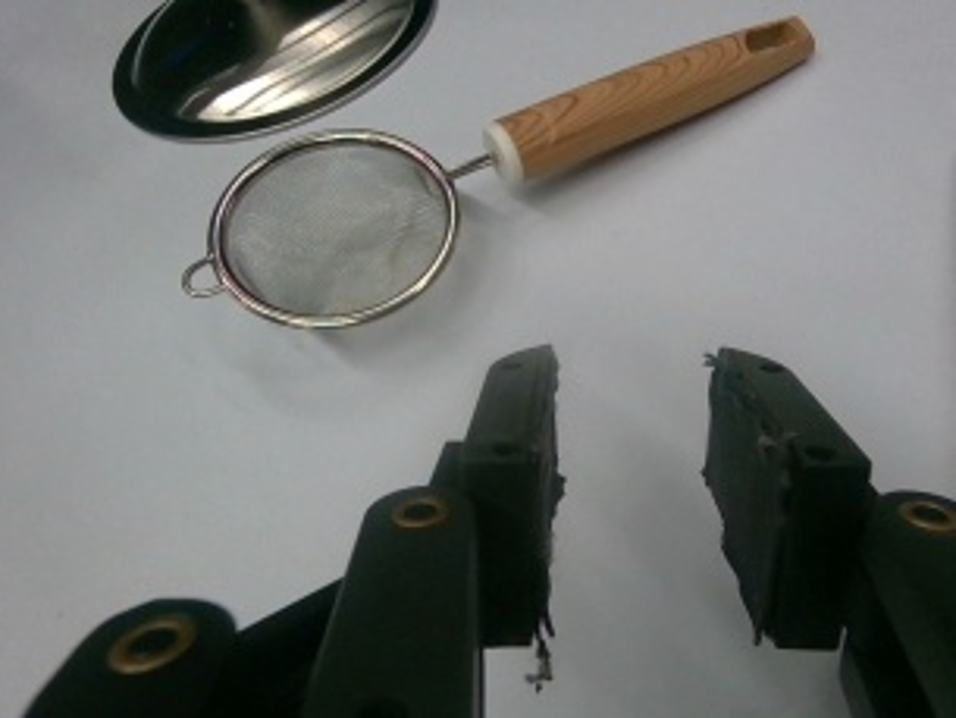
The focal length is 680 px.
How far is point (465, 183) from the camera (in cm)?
23.3
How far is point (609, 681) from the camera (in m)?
0.14
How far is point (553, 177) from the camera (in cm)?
22.9
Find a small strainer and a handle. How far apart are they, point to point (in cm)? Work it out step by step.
Small strainer: at (333, 217), depth ≈ 21.8 cm
Handle: at (540, 139), depth ≈ 20.3 cm
Offset in the image plane ≈ 7.0 cm
Depth offset = 21.8 - 20.3 = 1.5 cm
Total distance = sqrt(offset in the image plane^2 + depth offset^2) = sqrt(7.0^2 + 1.5^2) = 7.2 cm
